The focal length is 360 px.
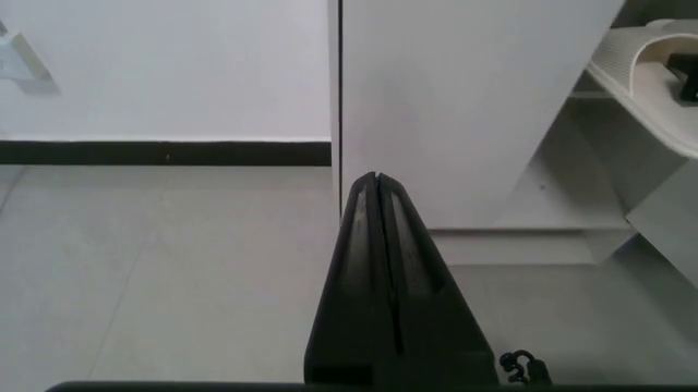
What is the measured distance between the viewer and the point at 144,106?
0.59 m

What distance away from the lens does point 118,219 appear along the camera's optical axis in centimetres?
61.7

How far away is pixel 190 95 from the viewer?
1.877 feet

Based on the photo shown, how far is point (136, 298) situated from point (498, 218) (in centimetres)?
53.8

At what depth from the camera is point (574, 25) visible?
260 millimetres

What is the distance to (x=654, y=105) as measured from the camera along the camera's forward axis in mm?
285

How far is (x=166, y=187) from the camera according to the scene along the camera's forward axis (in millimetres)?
654

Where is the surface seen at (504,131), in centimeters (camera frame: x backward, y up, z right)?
(-34.0, 6.7, 15.4)

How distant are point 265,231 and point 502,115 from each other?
0.42 m

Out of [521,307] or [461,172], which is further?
[521,307]

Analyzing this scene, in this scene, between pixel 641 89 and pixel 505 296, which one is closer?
pixel 641 89

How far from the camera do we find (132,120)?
60.9 cm

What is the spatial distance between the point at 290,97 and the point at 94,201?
0.41m

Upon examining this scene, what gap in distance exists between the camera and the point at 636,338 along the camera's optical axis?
0.52 meters

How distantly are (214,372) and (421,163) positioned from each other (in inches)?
15.29

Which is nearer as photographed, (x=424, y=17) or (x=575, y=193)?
(x=424, y=17)

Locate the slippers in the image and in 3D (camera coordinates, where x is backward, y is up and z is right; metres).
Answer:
(654, 54), at (-0.305, 0.128, 0.273)

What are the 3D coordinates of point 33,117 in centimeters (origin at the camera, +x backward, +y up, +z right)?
(-60.6, 14.3, -53.9)
